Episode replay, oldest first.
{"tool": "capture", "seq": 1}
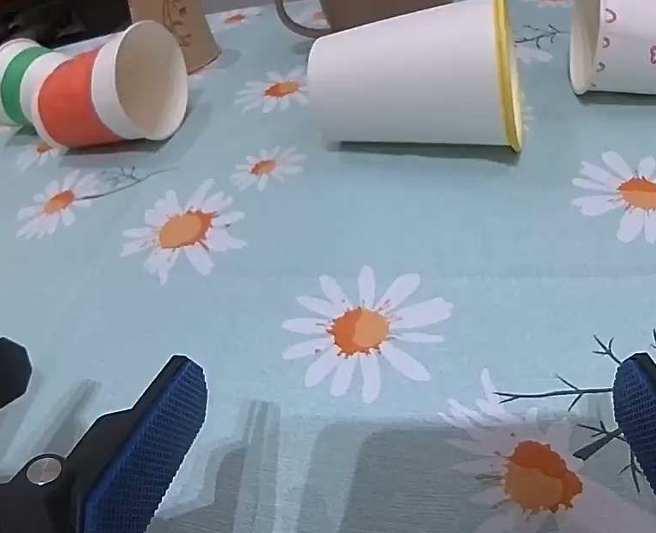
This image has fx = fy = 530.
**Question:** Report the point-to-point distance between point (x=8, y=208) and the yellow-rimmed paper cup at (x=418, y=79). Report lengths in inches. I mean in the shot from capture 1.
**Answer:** 10.2 inches

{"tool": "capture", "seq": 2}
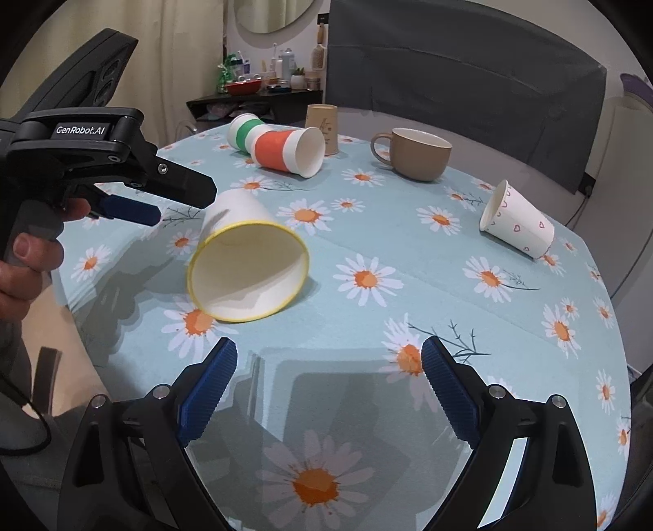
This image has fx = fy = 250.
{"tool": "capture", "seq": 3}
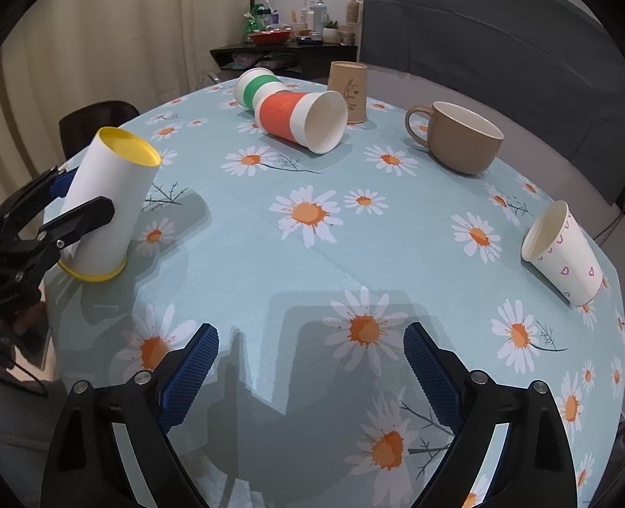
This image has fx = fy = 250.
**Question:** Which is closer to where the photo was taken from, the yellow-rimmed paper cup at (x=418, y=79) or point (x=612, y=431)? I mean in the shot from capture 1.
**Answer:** Point (x=612, y=431)

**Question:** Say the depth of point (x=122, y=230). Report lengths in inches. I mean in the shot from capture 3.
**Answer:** 5.1 inches

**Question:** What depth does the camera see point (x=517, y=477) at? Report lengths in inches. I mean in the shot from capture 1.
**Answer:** 4.9 inches

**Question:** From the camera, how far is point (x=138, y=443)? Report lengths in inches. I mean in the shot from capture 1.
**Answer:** 3.4 inches

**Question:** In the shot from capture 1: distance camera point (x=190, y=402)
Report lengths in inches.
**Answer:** 4.2 inches

